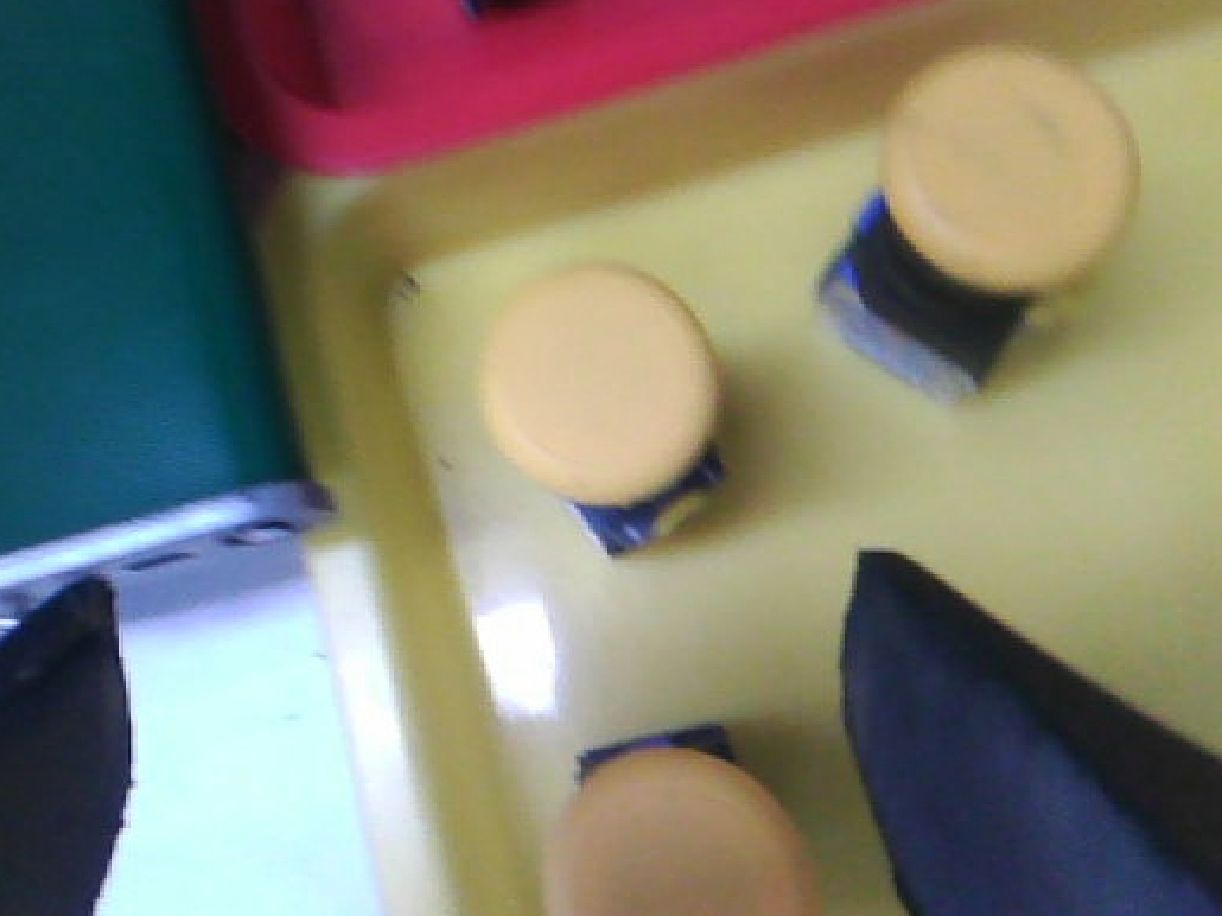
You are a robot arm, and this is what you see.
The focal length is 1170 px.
For the slowest grab of the yellow tray located at 1073,494, should the gripper parked at the left or right edge of the picture be used? left
Which side of the image is free of the red tray located at 361,67, left or right? right
